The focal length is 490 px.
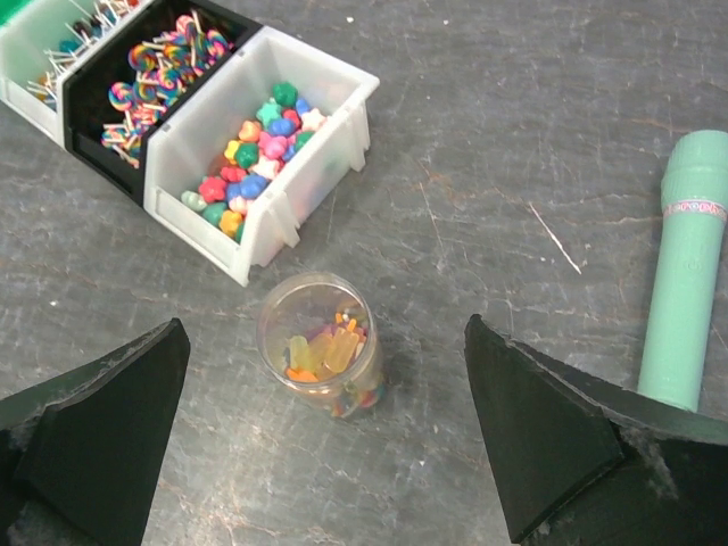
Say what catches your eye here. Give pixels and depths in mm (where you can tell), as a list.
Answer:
- black bin (94,102): 435 mm
- mint-green cylinder (693,262): 335 mm
- clear jar (319,347)
- end white bin (305,193): 381 mm

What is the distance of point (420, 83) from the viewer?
0.46 metres

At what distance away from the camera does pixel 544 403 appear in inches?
3.84

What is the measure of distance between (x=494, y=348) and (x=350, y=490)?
0.24m

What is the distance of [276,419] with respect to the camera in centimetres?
35.2

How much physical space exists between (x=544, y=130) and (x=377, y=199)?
0.15 metres

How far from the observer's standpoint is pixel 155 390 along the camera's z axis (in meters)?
0.12

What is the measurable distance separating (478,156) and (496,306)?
0.14 metres

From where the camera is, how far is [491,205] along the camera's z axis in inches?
15.91

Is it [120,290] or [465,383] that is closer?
[465,383]

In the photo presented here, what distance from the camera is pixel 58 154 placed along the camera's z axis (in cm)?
48.0

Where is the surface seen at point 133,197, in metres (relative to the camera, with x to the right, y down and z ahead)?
(-0.196, -0.064, 0.404)

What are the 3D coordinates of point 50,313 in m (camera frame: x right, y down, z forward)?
(-0.272, 0.035, 0.407)

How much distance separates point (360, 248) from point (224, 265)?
10.8 cm

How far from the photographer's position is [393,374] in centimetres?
35.7

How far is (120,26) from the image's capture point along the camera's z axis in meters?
0.43

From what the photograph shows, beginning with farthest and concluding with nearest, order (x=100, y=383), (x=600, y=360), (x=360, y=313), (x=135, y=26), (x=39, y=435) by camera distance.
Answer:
1. (x=135, y=26)
2. (x=600, y=360)
3. (x=360, y=313)
4. (x=100, y=383)
5. (x=39, y=435)

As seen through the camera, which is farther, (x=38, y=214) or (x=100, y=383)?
(x=38, y=214)
